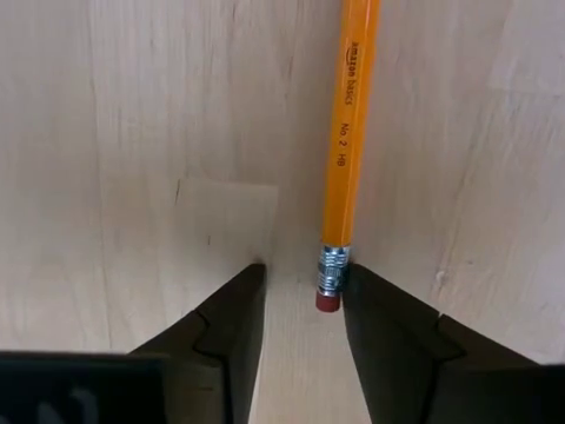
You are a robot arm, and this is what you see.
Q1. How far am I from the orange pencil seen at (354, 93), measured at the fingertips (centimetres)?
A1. Approx. 5.5 cm

